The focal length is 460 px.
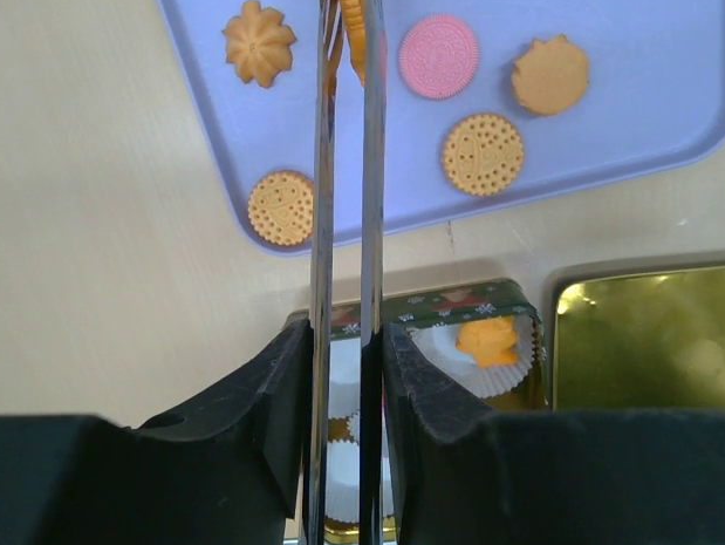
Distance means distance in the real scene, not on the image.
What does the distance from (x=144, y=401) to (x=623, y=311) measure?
0.370 metres

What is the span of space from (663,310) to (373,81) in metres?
0.270

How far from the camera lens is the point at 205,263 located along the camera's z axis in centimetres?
32.6

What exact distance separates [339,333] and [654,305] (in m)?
0.212

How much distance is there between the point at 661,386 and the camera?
1.059ft

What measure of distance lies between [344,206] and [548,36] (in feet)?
0.501

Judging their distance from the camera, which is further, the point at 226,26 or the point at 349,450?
the point at 349,450

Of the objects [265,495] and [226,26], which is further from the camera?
[226,26]

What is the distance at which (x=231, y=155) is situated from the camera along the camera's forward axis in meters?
0.295

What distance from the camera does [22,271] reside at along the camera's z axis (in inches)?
13.46

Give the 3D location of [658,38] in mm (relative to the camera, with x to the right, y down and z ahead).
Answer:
(165, -130, 254)

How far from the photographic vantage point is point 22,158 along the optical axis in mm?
313

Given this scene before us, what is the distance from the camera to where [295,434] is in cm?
10.9

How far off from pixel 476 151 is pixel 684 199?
136mm

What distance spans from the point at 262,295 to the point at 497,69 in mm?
211

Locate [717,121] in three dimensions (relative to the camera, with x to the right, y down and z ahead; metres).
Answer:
(0.205, -0.087, 0.263)

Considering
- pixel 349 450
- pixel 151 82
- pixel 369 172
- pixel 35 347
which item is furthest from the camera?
pixel 35 347

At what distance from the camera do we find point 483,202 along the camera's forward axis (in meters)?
0.290

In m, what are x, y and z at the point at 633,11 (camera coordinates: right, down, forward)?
(0.149, -0.144, 0.251)

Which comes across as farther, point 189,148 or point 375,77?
point 189,148

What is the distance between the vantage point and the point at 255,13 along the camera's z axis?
0.263 meters

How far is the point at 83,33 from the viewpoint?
0.283 m

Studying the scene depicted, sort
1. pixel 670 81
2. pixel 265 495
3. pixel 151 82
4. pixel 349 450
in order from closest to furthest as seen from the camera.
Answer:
pixel 265 495
pixel 670 81
pixel 151 82
pixel 349 450
